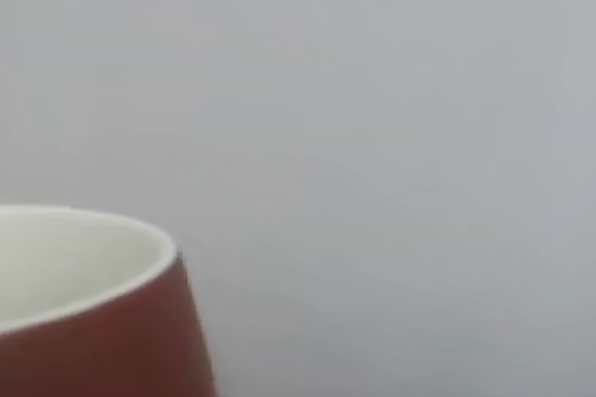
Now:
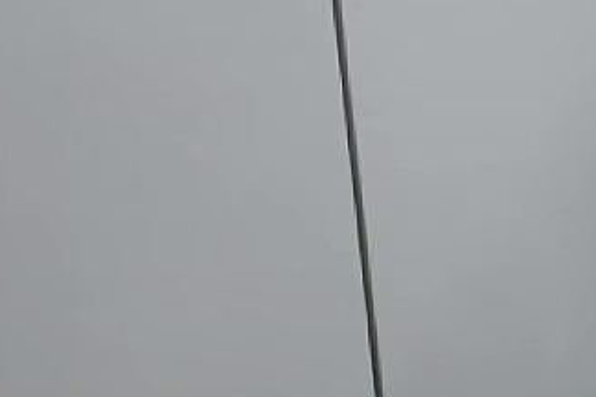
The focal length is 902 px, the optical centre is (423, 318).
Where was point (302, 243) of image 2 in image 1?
out of view
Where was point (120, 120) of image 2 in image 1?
out of view
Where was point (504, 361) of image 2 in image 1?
out of view
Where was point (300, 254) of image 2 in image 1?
out of view
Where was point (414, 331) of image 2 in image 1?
out of view
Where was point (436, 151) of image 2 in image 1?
out of view
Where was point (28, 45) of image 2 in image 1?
out of view
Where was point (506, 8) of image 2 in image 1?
out of view
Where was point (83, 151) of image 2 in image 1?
out of view
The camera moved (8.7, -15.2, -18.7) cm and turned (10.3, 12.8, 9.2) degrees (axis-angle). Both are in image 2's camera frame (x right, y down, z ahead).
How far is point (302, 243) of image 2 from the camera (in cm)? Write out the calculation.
In image 1: out of view, so can't triangulate
Estimated depth ~ 39.6 cm
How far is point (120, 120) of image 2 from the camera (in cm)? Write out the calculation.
In image 1: out of view, so can't triangulate
Estimated depth ~ 36.4 cm
